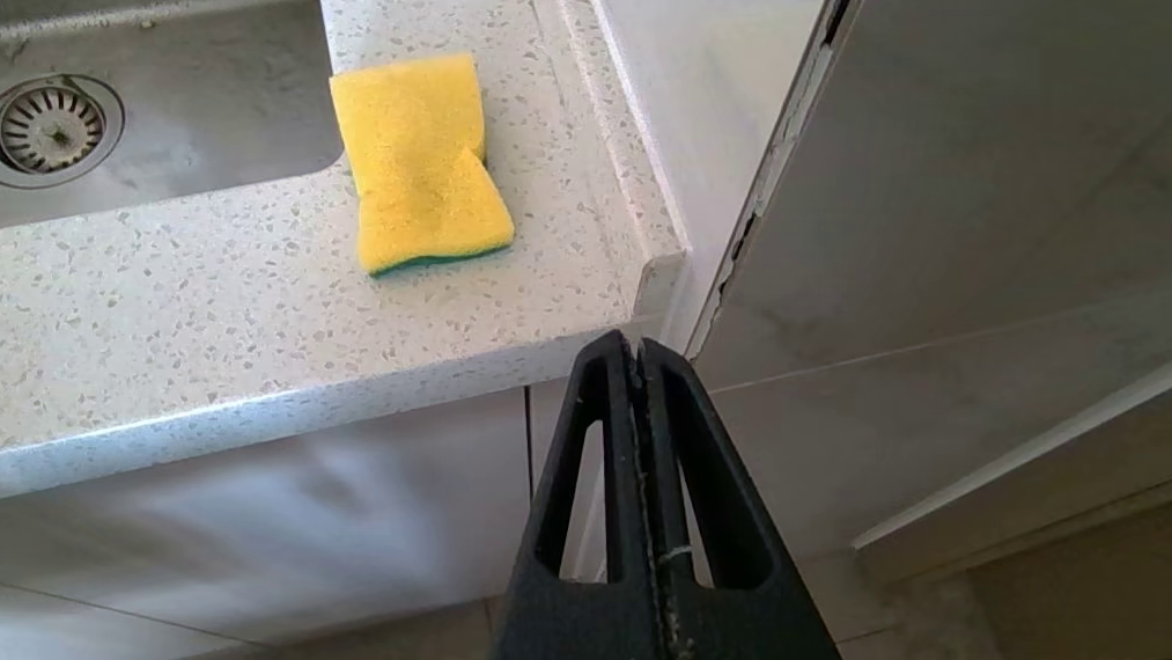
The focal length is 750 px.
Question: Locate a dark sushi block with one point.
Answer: Not visible.

Question: Where in the image can you see a sponge?
Answer: (421, 163)

